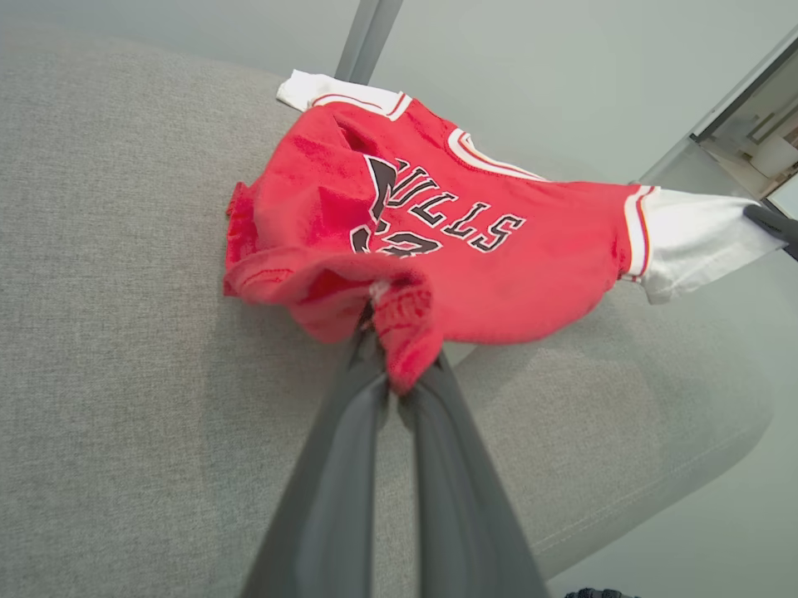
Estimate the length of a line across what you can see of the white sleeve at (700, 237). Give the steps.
Real span ≈ 6.9 cm
Edge pixels: (680, 192), (718, 278)
Span in the image = √((718 - 680)² + (278 - 192)²) = 94 px
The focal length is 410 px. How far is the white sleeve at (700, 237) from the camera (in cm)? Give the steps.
Depth = focal length · real span / span in the image = 410 · 6.9 / 94 = 30.1 cm
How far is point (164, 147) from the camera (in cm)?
28.2
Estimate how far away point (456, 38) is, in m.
0.76
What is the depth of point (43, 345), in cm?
18.1
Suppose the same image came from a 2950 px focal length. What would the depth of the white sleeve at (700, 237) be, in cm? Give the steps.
Depth = focal length · real span / span in the image = 2950 · 6.9 / 94 = 216.5 cm
